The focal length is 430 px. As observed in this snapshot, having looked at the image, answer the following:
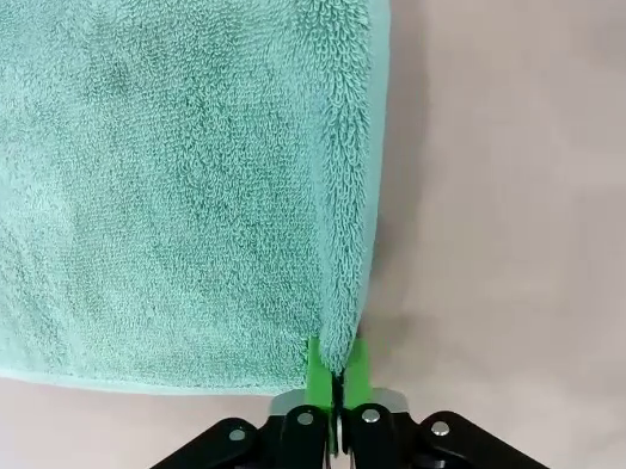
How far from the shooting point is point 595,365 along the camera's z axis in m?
0.147

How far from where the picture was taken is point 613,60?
11.3 centimetres

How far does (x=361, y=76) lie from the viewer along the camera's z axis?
0.111 meters

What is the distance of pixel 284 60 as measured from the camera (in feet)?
0.381

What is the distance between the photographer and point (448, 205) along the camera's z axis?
0.445ft

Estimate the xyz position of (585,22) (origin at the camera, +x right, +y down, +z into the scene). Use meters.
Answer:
(0.088, -0.071, 0.110)

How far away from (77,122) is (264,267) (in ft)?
0.265

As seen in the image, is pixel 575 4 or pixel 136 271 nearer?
pixel 575 4

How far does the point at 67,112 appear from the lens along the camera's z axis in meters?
0.126

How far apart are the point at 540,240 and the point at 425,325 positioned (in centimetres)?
5.1

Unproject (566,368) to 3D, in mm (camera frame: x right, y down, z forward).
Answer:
(102, 54, 149)

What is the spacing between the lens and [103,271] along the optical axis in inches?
5.78

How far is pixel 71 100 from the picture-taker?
12.5 centimetres

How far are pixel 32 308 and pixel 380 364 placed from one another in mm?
146

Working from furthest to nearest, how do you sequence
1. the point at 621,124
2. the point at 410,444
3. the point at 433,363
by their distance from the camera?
the point at 433,363 > the point at 621,124 > the point at 410,444

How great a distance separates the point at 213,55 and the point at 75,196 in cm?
6.9

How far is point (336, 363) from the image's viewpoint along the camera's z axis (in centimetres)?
13.2

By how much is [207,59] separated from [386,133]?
0.059 metres

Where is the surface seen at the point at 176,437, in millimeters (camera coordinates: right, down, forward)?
(-65, 94, 180)

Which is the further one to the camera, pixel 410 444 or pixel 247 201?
pixel 247 201

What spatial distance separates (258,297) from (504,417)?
11.4 centimetres

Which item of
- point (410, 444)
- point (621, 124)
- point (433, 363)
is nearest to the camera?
point (410, 444)

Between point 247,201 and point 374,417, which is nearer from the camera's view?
point 374,417
